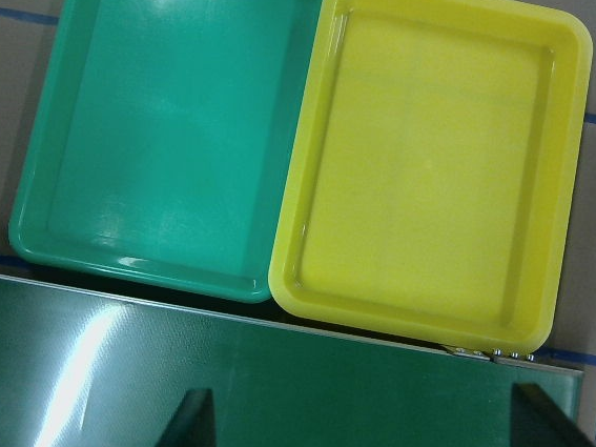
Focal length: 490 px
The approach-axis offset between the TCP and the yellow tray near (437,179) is 32.6 cm.
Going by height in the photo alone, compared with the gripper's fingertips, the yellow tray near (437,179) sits higher.
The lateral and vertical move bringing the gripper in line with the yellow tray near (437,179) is 9.9 cm right and 6.3 cm up.
